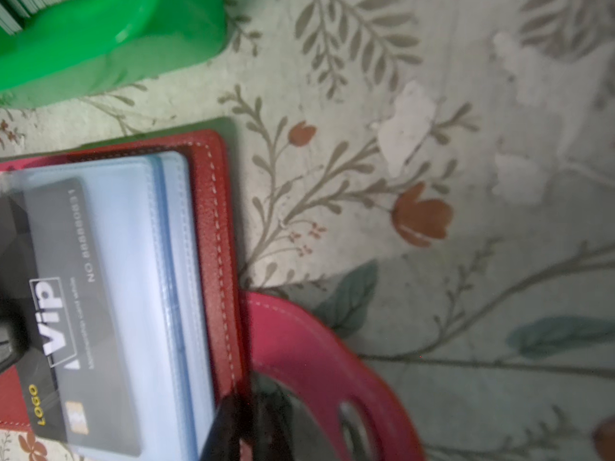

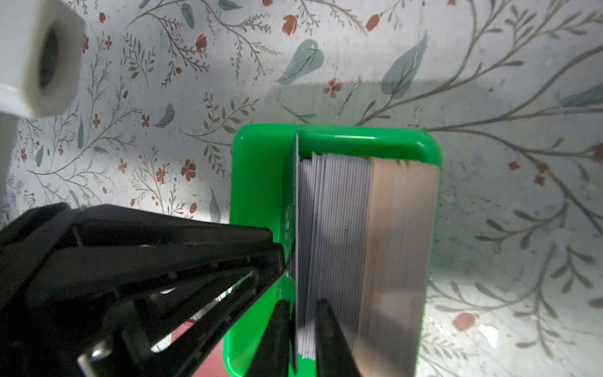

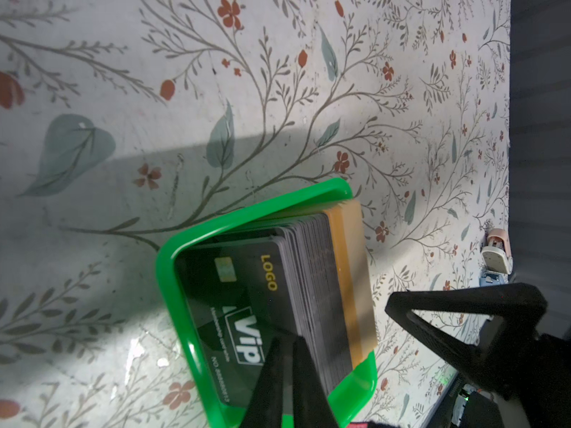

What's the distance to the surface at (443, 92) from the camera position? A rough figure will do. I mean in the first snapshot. Roughly 3 in.
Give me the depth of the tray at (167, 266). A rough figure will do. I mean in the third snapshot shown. Roughly 3 in.
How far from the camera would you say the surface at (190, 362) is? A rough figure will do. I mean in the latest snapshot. Roughly 3 in.
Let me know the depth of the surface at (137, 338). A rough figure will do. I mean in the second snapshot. Roughly 3 in.
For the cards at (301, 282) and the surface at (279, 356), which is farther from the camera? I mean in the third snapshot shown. The cards at (301, 282).
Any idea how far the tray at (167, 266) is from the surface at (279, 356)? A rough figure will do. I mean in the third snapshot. Roughly 2 in.
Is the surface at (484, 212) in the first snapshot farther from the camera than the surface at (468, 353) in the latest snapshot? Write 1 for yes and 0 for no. 0
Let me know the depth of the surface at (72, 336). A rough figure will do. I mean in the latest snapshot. Roughly 4 in.
